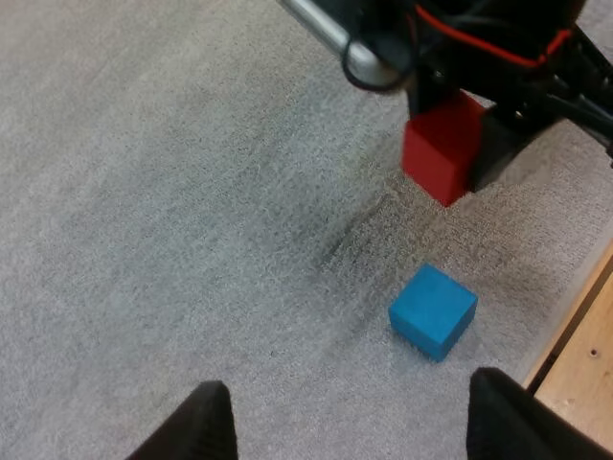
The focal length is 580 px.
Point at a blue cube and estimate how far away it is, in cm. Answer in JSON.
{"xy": [433, 310], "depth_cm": 35.7}
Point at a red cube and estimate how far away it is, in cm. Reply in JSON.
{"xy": [442, 148], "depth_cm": 30.4}
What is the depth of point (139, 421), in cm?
40.5
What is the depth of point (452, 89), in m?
0.311
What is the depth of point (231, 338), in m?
0.419
